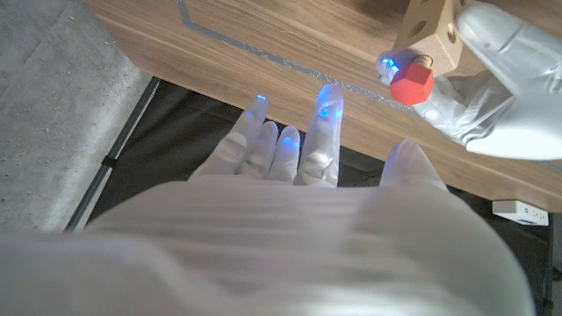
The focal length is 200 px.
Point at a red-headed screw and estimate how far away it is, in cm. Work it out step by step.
Location: (411, 85)
Edge pixels: (398, 71), (432, 88)
Size in the image = sqrt((432 - 398)^2 + (88 - 71)^2) = 38 px
Physical size: about 2.2 cm
Distance = focal length * physical size / size in the image = 200 * 2.2 / 38 = 11.6 cm
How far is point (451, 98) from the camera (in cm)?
16.2
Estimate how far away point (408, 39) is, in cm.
12.8
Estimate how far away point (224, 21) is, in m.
0.35
